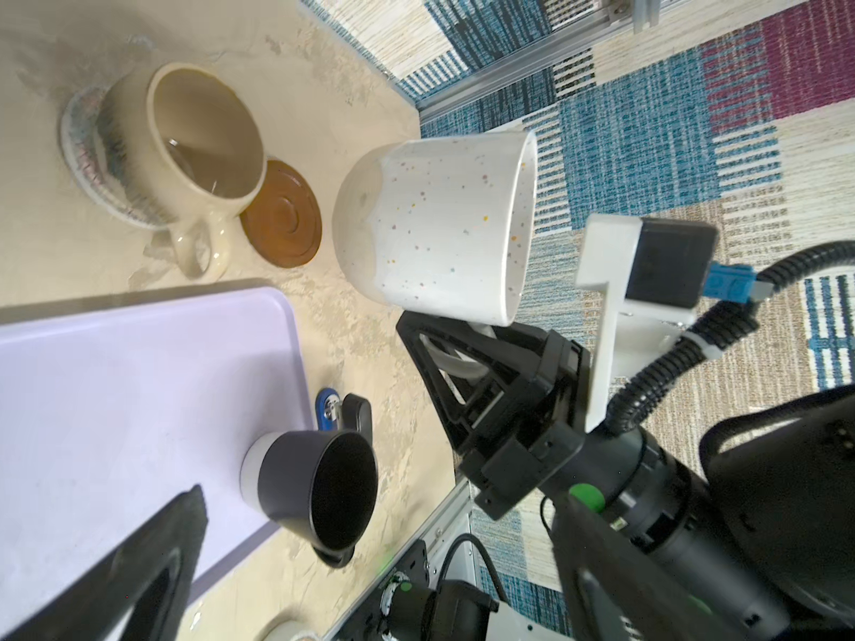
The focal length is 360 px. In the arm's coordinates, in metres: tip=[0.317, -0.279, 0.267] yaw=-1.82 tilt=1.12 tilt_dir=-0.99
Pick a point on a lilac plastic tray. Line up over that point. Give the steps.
Lilac plastic tray: pixel (53, 423)
Going straight down, the gripper lands at: (63, 456)
Error right in the image ~ -0.008 m
Error up in the image ~ 0.020 m
Image right, in the arm's axes = (cos(yaw), sin(yaw)) = (cos(-1.82), sin(-1.82)) = (-0.247, -0.969)
Image up, in the arm's axes = (-sin(yaw), cos(yaw)) = (0.969, -0.247)
Move = error right * image right + error up * image up = -0.008 * (-0.247, -0.969) + 0.020 * (0.969, -0.247) = (0.021, 0.003) m
Goal = tip + move = (0.317, -0.279) + (0.021, 0.003) = (0.338, -0.276) m
Distance to move = sqrt(0.021**2 + 0.003**2) = 0.021 m
Already lined up (within 0.02 m)? 0.021 >= 0.02, so no
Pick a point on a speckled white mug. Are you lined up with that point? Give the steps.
Speckled white mug: pixel (435, 198)
Going straight down, the gripper lands at: (63, 456)
Error right in the image ~ 0.045 m
Error up in the image ~ 0.110 m
Image right, in the arm's axes = (cos(yaw), sin(yaw)) = (cos(-1.82), sin(-1.82)) = (-0.247, -0.969)
Image up, in the arm's axes = (-sin(yaw), cos(yaw)) = (0.969, -0.247)
Move = error right * image right + error up * image up = 0.045 * (-0.247, -0.969) + 0.110 * (0.969, -0.247) = (0.095, -0.071) m
Goal = tip + move = (0.317, -0.279) + (0.095, -0.071) = (0.412, -0.350) m
Distance to move = sqrt(0.095**2 + (-0.071)**2) = 0.119 m
Lined up (within 0.02 m)? 0.119 >= 0.02, so no
